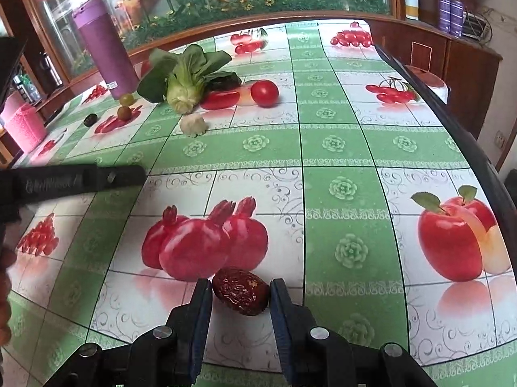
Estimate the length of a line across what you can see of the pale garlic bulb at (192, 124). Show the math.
Actual size ≈ 2.7 cm
Endpoints: (180, 129), (205, 121)
Size in pixels = √((205 − 180)² + (129 − 121)²) = 26 px
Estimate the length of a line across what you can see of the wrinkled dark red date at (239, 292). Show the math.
Actual size ≈ 2.1 cm
Endpoints: (231, 308), (251, 272)
Size in pixels = √((251 − 231)² + (308 − 272)²) = 41 px
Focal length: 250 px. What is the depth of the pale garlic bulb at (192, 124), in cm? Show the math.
Depth = focal length × actual size / size in pixels = 250 × 2.7 / 26 = 26.0 cm
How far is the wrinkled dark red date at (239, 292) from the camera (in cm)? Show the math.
Depth = focal length × actual size / size in pixels = 250 × 2.1 / 41 = 12.8 cm
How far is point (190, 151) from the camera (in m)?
0.223
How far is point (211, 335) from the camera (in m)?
0.122
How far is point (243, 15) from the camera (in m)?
0.831
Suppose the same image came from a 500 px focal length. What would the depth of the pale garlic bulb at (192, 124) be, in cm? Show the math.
Depth = focal length × actual size / size in pixels = 500 × 2.7 / 26 = 51.9 cm
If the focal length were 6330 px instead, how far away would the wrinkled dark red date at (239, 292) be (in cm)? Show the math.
Depth = focal length × actual size / size in pixels = 6330 × 2.1 / 41 = 324.2 cm
